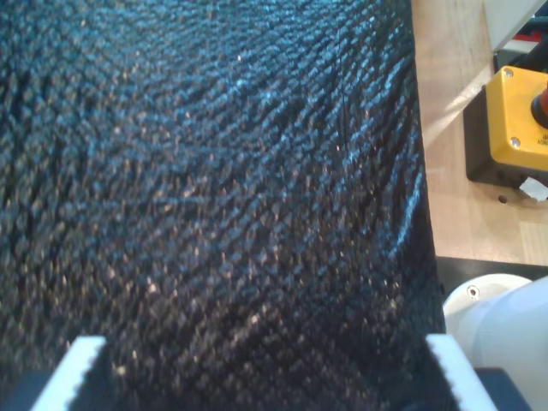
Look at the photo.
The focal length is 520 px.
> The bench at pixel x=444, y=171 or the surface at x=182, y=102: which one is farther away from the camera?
the bench at pixel x=444, y=171
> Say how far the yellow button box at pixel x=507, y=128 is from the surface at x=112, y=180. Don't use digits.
eleven inches
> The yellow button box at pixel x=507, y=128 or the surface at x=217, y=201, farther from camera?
the yellow button box at pixel x=507, y=128
